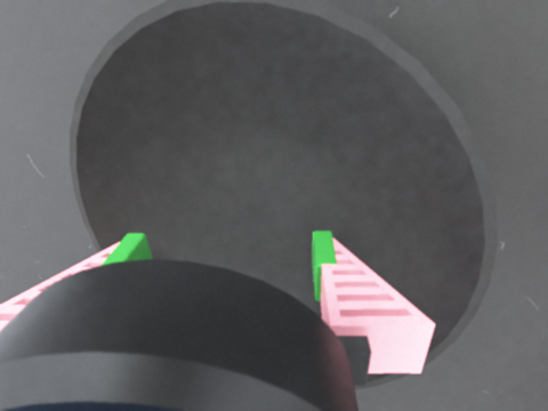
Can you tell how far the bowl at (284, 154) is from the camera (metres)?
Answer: It's 0.127 metres away.
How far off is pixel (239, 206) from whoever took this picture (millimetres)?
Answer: That's 146 millimetres.
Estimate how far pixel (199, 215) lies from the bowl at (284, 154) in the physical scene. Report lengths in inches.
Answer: It comes to 2.3 inches.
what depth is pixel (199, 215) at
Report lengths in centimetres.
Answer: Depth: 15.6 centimetres.
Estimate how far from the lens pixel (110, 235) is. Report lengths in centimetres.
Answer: Pixel (110, 235) sits about 14.4 centimetres away.
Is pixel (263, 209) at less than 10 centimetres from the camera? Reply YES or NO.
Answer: NO
